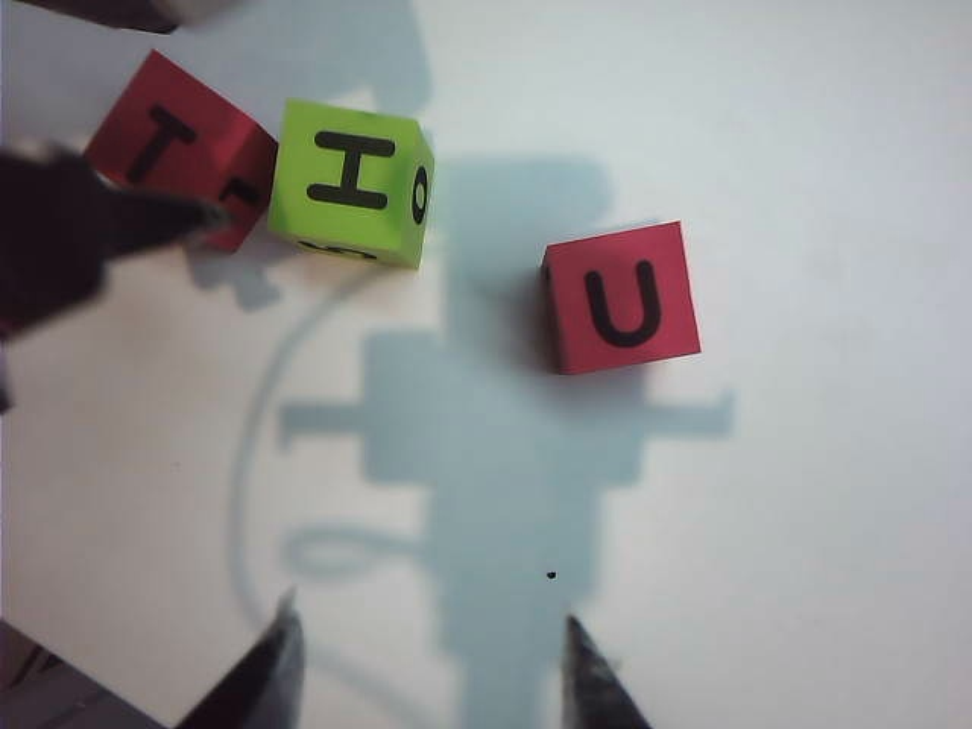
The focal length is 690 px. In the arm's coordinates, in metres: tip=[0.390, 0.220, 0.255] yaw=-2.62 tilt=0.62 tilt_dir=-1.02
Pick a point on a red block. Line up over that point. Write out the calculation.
Red block: pixel (618, 292)
Where the gripper would land: (490, 476)
Error right in the image ≈ 0.049 m
Error up in the image ≈ 0.075 m
Image right, in the arm's axes = (cos(yaw), sin(yaw)) = (cos(-2.62), sin(-2.62)) = (-0.867, -0.498)
Image up, in the arm's axes = (-sin(yaw), cos(yaw)) = (0.498, -0.867)
Move = error right × image right + error up × image up = 0.049 × (-0.867, -0.498) + 0.075 × (0.498, -0.867) = (-0.005, -0.089) m
Target = tip + move = (0.390, 0.220) + (-0.005, -0.089) = (0.385, 0.131) m
Length of the move = √((-0.005)² + (-0.089)²) = 0.089 m
Lined up before the move (within 0.02 m)? 0.089 ≥ 0.02, so no
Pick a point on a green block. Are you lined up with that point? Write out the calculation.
Green block: pixel (353, 181)
Where the gripper would land: (490, 476)
Error right in the image ≈ -0.052 m
Error up in the image ≈ 0.115 m
Image right, in the arm's axes = (cos(yaw), sin(yaw)) = (cos(-2.62), sin(-2.62)) = (-0.867, -0.498)
Image up, in the arm's axes = (-sin(yaw), cos(yaw)) = (0.498, -0.867)
Move = error right × image right + error up × image up = -0.052 × (-0.867, -0.498) + 0.115 × (0.498, -0.867) = (0.102, -0.074) m
Target = tip + move = (0.390, 0.220) + (0.102, -0.074) = (0.492, 0.146) m
Length of the move = √(0.102² + (-0.074)²) = 0.126 m
Lined up (within 0.02 m)? 0.126 ≥ 0.02, so no
